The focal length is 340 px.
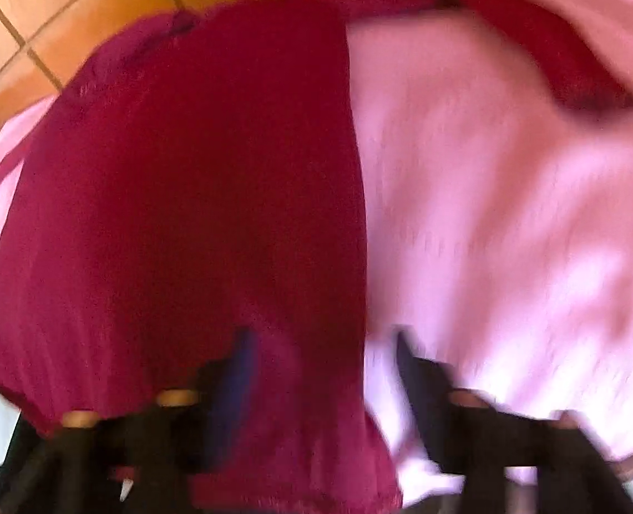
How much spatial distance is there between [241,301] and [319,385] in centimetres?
4.6

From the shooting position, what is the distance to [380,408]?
134 mm

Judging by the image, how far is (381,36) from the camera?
0.765ft

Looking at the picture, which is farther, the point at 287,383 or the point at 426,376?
the point at 287,383

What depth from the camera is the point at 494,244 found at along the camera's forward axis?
0.475 feet

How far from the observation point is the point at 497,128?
0.171 metres

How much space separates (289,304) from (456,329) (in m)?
0.071

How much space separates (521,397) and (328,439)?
8.1cm

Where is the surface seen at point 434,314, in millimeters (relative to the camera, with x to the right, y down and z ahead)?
(50, 25, 140)

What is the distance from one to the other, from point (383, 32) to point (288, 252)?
215 millimetres

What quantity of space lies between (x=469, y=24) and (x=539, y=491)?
31.5 centimetres

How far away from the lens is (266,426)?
0.377ft

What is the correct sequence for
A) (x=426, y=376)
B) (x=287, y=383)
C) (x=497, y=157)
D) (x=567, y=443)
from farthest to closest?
(x=497, y=157) → (x=287, y=383) → (x=426, y=376) → (x=567, y=443)

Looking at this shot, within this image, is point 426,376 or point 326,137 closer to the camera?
point 426,376

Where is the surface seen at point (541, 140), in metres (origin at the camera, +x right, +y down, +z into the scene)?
(0.130, -0.067, 0.160)

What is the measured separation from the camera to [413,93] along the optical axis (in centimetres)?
19.5

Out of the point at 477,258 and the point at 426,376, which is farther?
the point at 477,258

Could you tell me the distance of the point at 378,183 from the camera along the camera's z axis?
176 millimetres

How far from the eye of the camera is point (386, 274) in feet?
0.505

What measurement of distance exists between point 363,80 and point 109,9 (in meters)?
0.611

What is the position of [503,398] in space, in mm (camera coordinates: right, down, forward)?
(78, 59, 120)

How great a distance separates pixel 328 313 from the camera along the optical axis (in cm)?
13.5

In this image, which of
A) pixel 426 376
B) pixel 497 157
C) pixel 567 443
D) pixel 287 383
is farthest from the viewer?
pixel 497 157
